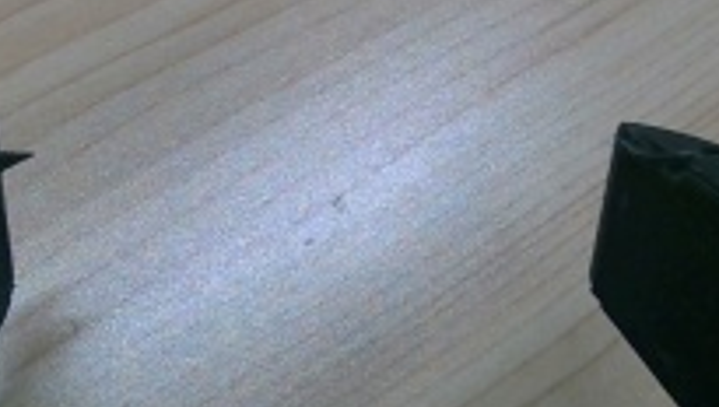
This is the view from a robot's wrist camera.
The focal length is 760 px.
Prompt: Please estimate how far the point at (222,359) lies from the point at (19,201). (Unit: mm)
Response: 43 mm

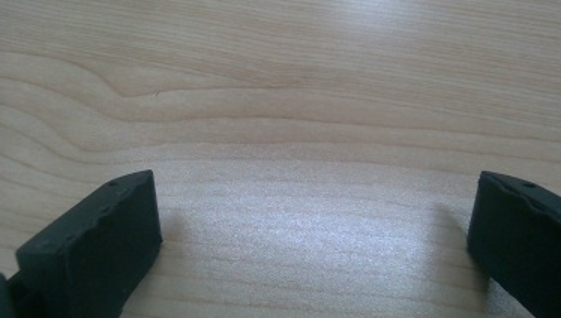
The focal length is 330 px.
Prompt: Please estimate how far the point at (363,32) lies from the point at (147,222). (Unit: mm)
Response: 113 mm

